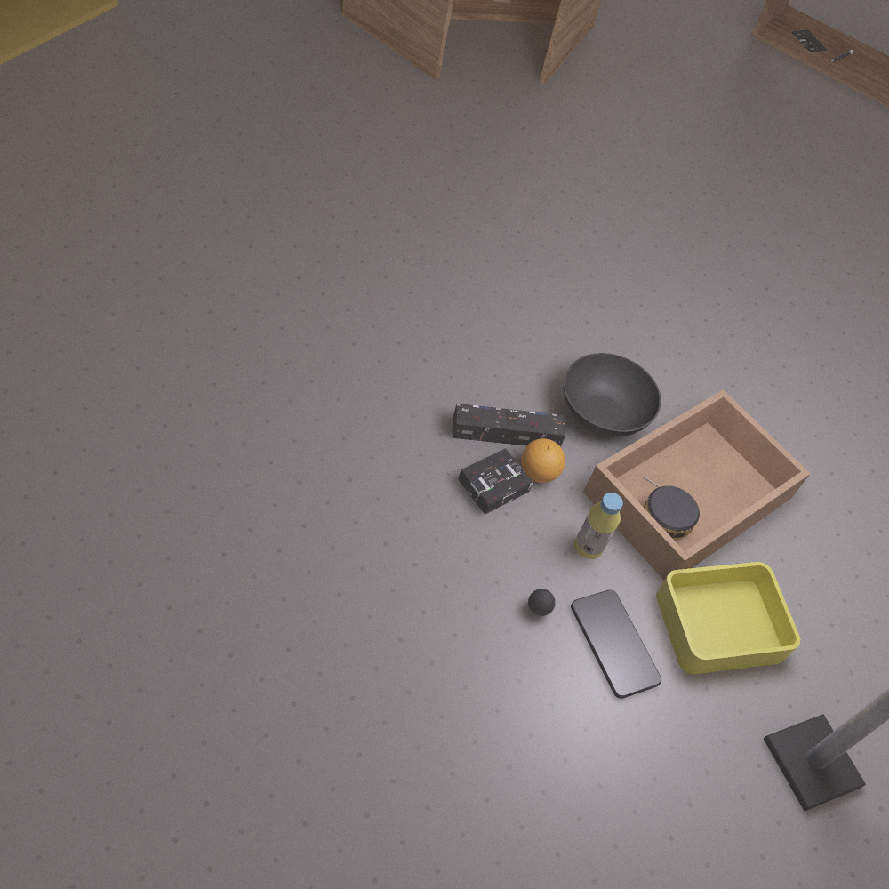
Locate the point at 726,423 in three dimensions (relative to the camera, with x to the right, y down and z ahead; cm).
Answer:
(47.9, -3.5, 178.5)

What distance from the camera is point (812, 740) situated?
4.873ft

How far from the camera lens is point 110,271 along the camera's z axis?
1805 mm

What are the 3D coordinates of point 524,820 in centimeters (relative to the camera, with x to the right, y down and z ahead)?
(10.3, 48.8, 136.8)

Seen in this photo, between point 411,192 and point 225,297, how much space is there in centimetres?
45.9

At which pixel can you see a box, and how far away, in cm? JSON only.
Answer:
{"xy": [506, 425], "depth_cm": 169.7}

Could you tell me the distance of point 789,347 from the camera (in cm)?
196.9

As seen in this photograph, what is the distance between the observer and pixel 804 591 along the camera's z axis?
165.0 cm

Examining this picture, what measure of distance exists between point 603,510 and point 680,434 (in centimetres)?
30.4

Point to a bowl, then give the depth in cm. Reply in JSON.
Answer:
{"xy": [611, 395], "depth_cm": 181.9}

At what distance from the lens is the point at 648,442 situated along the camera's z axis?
1681 mm

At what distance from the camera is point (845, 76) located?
253.3cm

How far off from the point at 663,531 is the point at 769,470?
285 mm

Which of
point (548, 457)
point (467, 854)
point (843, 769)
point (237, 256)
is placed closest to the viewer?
point (467, 854)

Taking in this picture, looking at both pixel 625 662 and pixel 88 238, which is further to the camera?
pixel 88 238

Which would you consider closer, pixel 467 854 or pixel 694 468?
pixel 467 854

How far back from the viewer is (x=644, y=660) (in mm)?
1523

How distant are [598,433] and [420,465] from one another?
0.301 metres

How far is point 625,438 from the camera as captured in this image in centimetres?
177.3
